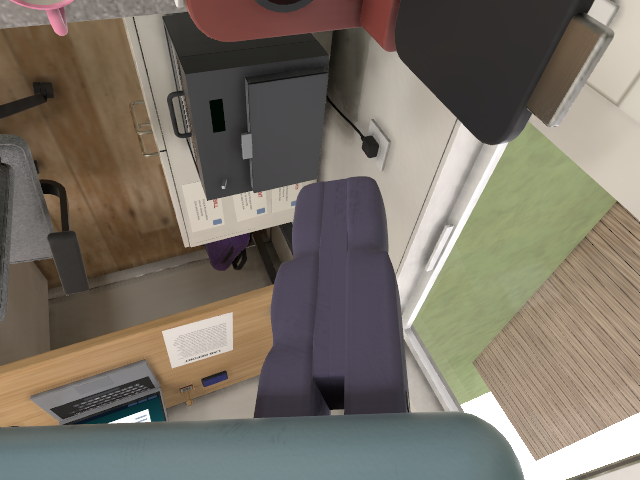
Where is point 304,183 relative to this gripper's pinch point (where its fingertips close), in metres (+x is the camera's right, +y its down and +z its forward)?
(-0.054, -0.167, 1.224)

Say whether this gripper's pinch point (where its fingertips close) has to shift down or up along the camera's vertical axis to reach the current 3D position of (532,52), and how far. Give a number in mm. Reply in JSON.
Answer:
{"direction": "up", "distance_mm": 83}

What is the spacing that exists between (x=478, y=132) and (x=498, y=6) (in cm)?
6.8

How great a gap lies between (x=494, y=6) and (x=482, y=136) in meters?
0.070

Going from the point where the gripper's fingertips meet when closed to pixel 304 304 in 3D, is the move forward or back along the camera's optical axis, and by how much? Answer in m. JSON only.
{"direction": "back", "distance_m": 0.033}

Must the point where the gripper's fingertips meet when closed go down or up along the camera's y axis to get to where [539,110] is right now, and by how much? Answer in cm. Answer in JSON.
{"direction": "up", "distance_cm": 5.7}

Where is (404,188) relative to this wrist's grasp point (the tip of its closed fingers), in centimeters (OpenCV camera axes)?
(17.2, -9.7, 77.8)

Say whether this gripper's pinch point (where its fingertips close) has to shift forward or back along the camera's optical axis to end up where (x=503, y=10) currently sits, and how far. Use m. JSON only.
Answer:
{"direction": "forward", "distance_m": 0.105}

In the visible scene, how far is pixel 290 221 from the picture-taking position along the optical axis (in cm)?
145.9

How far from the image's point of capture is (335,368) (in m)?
0.076

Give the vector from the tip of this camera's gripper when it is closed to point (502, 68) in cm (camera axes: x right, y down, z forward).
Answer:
(9.5, -8.3, 11.6)

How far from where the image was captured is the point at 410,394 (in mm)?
1154

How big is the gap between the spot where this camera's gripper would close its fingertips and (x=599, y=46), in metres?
0.154

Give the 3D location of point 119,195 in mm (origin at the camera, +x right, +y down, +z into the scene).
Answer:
(-834, -185, 1781)

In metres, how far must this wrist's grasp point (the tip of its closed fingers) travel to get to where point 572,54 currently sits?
0.156

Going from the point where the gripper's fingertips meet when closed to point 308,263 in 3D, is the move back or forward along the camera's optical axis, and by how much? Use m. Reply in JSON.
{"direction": "back", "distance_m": 0.025}

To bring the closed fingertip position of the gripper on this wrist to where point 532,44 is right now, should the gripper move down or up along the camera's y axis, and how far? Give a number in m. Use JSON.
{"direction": "up", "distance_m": 0.087}

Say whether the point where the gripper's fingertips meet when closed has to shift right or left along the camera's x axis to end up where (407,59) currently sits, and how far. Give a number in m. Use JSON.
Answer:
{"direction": "right", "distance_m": 0.059}

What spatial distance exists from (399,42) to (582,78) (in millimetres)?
151

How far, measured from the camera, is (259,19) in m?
0.331
